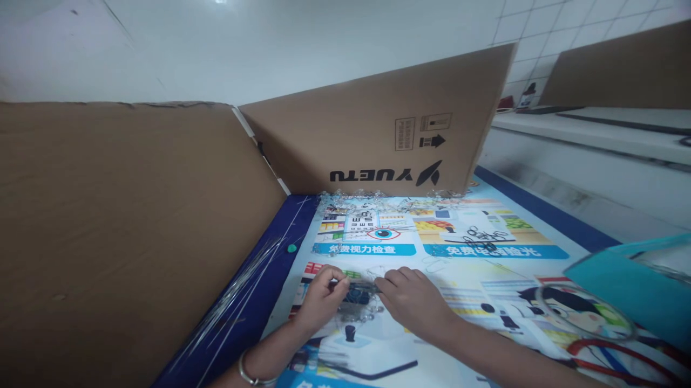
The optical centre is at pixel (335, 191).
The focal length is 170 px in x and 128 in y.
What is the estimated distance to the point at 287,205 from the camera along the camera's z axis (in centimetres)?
69.7

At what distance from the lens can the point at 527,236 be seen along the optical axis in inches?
15.02

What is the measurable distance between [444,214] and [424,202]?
66 millimetres

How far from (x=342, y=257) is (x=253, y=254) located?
252mm

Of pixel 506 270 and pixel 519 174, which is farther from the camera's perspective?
pixel 519 174

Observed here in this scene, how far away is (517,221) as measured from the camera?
426mm

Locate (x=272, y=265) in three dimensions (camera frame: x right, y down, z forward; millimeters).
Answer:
(-157, 246, 426)

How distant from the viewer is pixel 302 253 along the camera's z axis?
1.447ft

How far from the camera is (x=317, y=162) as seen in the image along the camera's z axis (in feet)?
1.98

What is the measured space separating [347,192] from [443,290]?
1.472 feet

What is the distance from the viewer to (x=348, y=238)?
463mm

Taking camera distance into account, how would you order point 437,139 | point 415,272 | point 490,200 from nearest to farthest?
point 415,272, point 437,139, point 490,200

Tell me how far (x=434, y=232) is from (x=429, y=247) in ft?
0.20

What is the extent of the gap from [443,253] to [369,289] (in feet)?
0.68

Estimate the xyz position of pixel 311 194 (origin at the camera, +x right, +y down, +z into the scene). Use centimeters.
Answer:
(-10.5, 1.3, 75.4)

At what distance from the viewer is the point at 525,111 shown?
0.75 metres

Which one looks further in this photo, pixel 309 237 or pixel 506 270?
pixel 309 237

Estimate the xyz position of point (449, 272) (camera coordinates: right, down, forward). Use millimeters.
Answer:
(226, 210, 336)

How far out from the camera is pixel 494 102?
1.167 feet

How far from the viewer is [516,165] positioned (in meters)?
0.64

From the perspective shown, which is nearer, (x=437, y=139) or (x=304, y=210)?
(x=437, y=139)

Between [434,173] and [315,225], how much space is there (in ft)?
1.38

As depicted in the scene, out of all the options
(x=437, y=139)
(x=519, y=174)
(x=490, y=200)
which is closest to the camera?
(x=437, y=139)
